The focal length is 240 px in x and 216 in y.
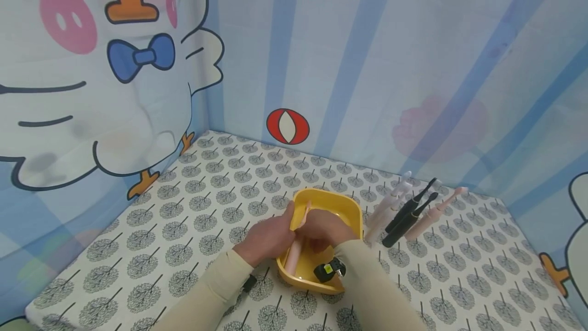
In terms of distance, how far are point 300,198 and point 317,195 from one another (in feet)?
0.14

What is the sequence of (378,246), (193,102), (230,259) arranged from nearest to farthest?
(230,259)
(378,246)
(193,102)

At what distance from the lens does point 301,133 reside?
2.484 ft

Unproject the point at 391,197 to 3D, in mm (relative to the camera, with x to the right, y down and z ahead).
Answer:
(211, 77, 518)

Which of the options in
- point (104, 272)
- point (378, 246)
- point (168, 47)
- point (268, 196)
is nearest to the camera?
point (104, 272)

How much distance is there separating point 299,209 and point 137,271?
354 mm

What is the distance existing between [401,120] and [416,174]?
22.1cm

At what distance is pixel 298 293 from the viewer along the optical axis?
453 mm

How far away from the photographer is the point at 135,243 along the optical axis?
18.60 inches

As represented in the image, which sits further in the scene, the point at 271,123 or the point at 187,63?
the point at 271,123

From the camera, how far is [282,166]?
0.72 metres

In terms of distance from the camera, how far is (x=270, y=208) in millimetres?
595

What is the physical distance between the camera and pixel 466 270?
54.9 centimetres

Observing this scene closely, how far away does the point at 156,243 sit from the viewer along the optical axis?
0.48 metres

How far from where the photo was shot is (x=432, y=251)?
1.884 ft

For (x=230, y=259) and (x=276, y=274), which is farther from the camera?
(x=276, y=274)

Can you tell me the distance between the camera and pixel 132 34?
15.93 inches

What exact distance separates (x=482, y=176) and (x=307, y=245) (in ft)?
1.98

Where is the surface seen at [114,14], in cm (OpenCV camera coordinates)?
(-28.0, -25.9, 36.8)

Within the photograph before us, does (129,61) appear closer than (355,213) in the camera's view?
Yes

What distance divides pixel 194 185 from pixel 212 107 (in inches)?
11.69

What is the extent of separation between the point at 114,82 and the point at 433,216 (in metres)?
0.68

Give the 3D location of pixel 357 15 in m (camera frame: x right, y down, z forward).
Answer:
(0.136, -0.359, 0.514)
